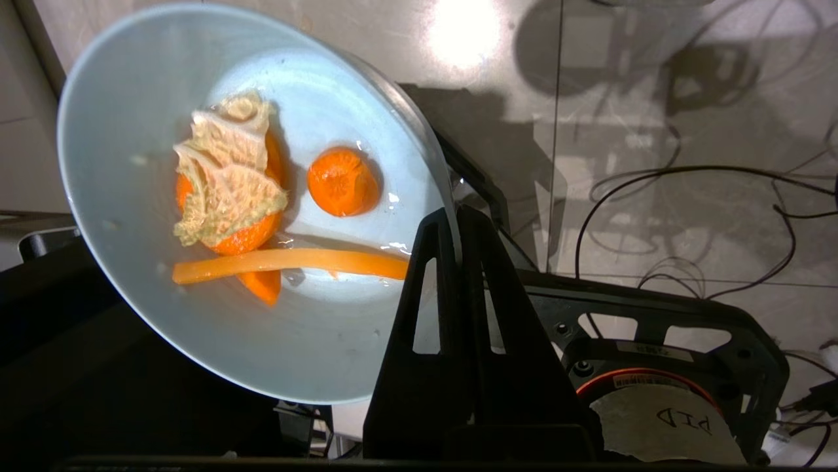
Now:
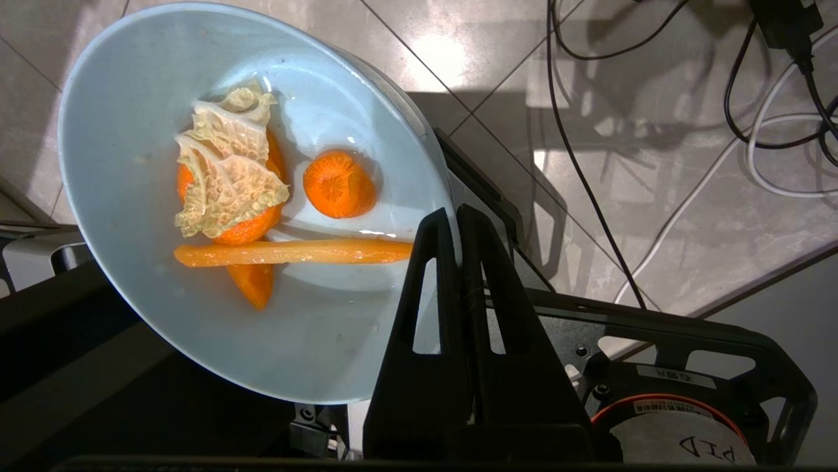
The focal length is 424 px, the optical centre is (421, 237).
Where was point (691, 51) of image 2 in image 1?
[670, 165]
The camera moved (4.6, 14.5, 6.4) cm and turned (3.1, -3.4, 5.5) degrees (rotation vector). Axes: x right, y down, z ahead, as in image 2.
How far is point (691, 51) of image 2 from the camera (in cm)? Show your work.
Same point in image 1: (670, 165)
Lens distortion: small
With the camera's turn undone = (670, 165) rotated by (-3.1, 3.4, -5.5) degrees = (695, 161)
Shift in y = 161 − 51 = 110 px
Pixels from centre = 161 − 237 = -76 px
Depth = (focal length × move down − pixels from centre × move ahead) ÷ shift = (424 × 14.5 − (-76) × 6.4) ÷ 110 = (6148 − (-486.4)) ÷ 110 = 6634.4 ÷ 110 = 60.3 cm
